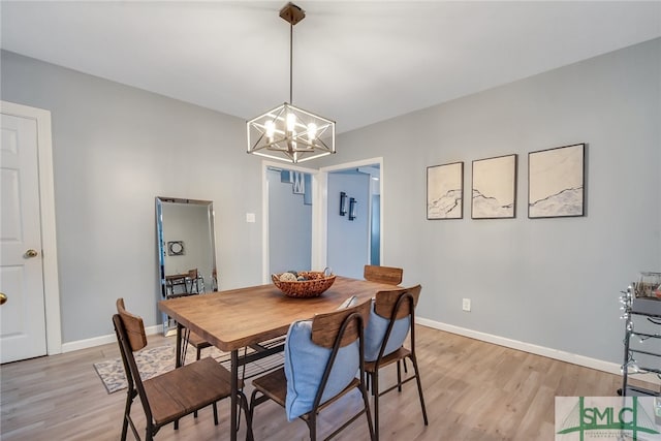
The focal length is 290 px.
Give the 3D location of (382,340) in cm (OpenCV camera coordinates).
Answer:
(27, 62, 150)

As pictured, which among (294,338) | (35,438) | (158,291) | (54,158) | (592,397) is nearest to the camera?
(294,338)

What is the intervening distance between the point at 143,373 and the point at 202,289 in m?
1.10

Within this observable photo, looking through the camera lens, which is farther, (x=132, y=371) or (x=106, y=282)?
(x=106, y=282)

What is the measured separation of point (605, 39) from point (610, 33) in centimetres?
7

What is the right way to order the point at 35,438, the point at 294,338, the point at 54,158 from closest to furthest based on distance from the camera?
the point at 294,338 < the point at 35,438 < the point at 54,158

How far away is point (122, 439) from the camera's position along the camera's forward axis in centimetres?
133

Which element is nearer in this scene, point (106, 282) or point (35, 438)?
point (35, 438)

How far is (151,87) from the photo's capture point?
2.86m

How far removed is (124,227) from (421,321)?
10.8 ft

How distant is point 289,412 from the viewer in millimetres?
1090

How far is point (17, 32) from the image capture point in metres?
2.07

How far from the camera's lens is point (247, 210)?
3.71 metres

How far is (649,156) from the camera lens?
2.10m

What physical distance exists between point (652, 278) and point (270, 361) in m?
2.65

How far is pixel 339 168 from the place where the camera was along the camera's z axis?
432 cm

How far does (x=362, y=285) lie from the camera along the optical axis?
7.11 ft

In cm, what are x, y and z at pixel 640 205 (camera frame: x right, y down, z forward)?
(228, -11, 212)

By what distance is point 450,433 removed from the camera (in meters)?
1.61

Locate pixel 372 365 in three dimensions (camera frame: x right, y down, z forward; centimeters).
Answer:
(22, 76, 152)

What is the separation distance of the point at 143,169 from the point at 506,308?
381 centimetres

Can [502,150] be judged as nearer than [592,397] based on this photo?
No

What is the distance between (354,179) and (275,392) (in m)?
4.37
